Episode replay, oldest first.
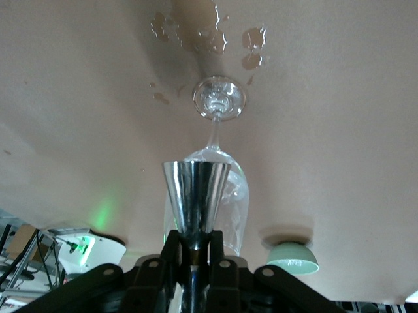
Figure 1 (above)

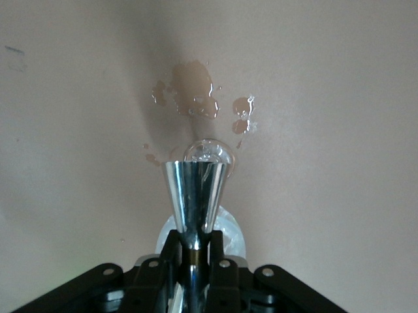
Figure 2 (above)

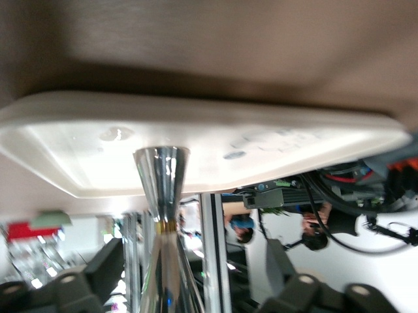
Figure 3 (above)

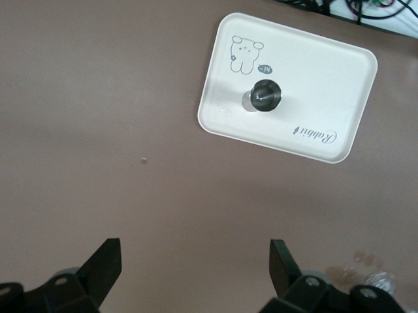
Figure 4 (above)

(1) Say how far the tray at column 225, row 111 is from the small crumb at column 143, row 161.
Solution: ~18.9 cm.
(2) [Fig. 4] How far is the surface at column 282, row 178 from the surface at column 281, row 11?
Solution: ~31.7 cm.
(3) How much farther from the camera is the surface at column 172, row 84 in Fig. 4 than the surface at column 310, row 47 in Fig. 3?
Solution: 40.4 cm.
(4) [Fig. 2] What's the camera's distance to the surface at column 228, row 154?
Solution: ~33.3 cm.
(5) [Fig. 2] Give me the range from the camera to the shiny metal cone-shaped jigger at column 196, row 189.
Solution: ~13.2 cm.
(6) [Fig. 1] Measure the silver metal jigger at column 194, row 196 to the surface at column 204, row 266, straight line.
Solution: ~3.9 cm.
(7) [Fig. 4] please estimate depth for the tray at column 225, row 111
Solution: ~48.8 cm.
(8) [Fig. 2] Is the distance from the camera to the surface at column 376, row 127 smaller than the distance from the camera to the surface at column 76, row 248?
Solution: Yes.
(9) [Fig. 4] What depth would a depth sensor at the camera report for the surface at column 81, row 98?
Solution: ~47.8 cm.
